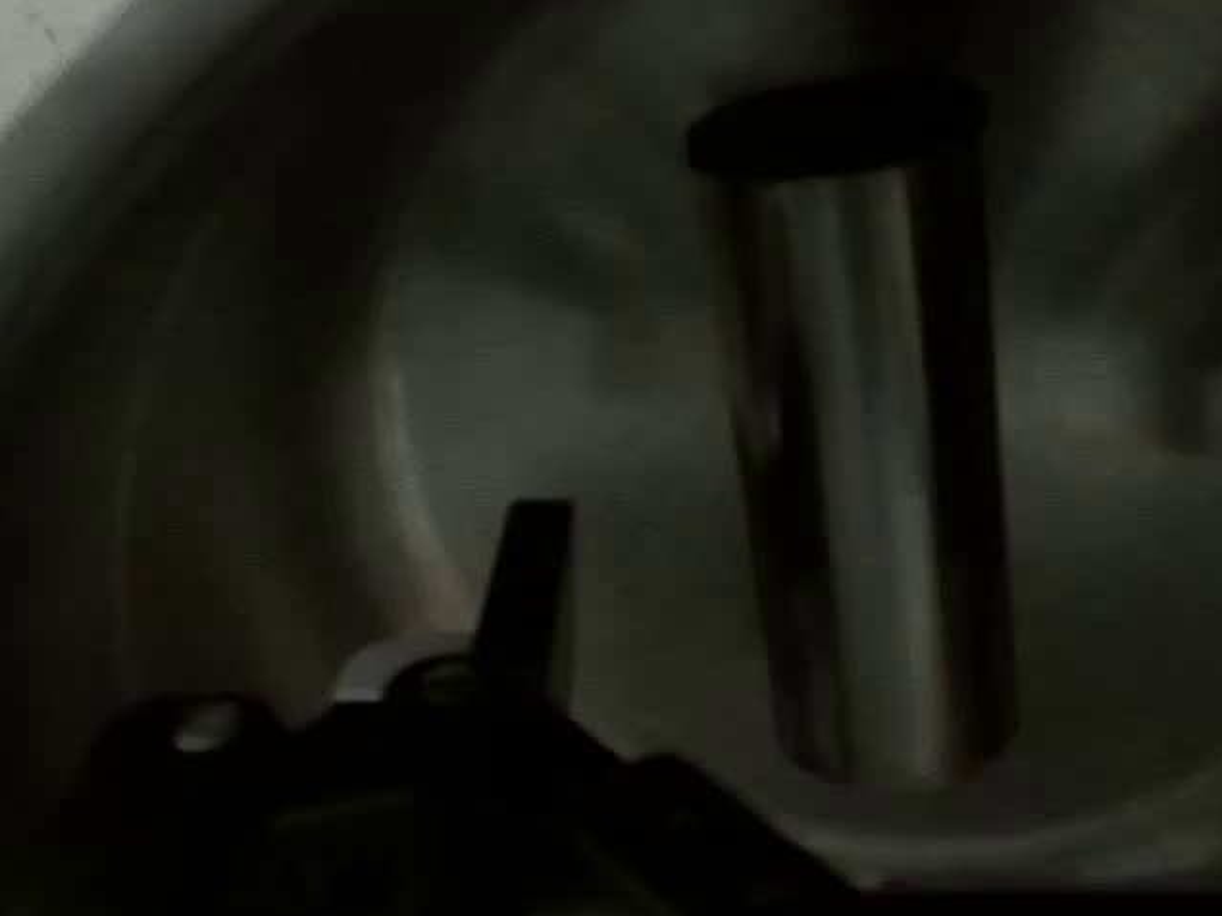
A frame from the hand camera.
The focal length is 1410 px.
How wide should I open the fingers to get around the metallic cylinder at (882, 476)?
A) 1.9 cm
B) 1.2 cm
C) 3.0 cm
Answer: C
